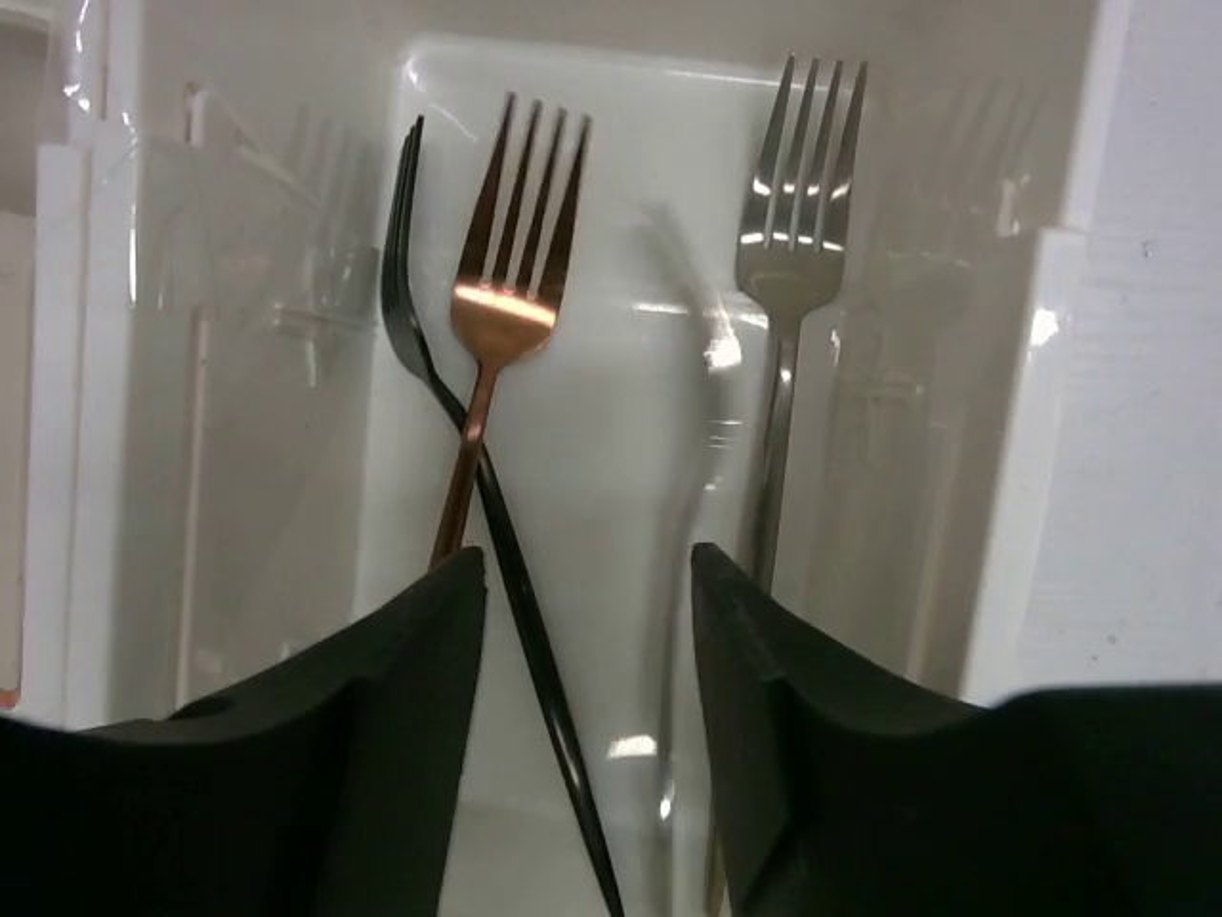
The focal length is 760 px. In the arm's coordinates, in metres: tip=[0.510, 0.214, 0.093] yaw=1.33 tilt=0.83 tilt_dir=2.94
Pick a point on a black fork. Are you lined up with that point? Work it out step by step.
Black fork: at (537, 661)
Where the gripper would land, going straight down: (606, 528)
Gap right in the image ≈ -0.019 m
Gap up in the image ≈ -0.037 m
Image right, in the arm's axes = (cos(yaw), sin(yaw)) = (cos(1.33), sin(1.33)) = (0.238, 0.971)
Image up, in the arm's axes = (-sin(yaw), cos(yaw)) = (-0.971, 0.238)
Move = gap right · image right + gap up · image up = -0.019 · (0.238, 0.971) + (-0.037) · (-0.971, 0.238) = (0.031, -0.027) m
New position = tip + move = (0.510, 0.214) + (0.031, -0.027) = (0.541, 0.187) m
Length of the move = √(0.031² + (-0.027)²) = 0.041 m
Lined up (within 0.02 m)? 0.041 ≥ 0.02, so no
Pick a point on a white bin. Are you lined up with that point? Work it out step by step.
White bin: at (1032, 440)
Where the gripper would land, going straight down: (606, 528)
Gap right in the image ≈ 0.066 m
Gap up in the image ≈ 0.023 m
Image right, in the arm's axes = (cos(yaw), sin(yaw)) = (cos(1.33), sin(1.33)) = (0.238, 0.971)
Image up, in the arm's axes = (-sin(yaw), cos(yaw)) = (-0.971, 0.238)
Move = gap right · image right + gap up · image up = 0.066 · (0.238, 0.971) + 0.023 · (-0.971, 0.238) = (-0.007, 0.070) m
New position = tip + move = (0.510, 0.214) + (-0.007, 0.070) = (0.503, 0.284) m
Length of the move = √((-0.007)² + 0.070²) = 0.070 m
Lined up (within 0.02 m)? 0.070 ≥ 0.02, so no
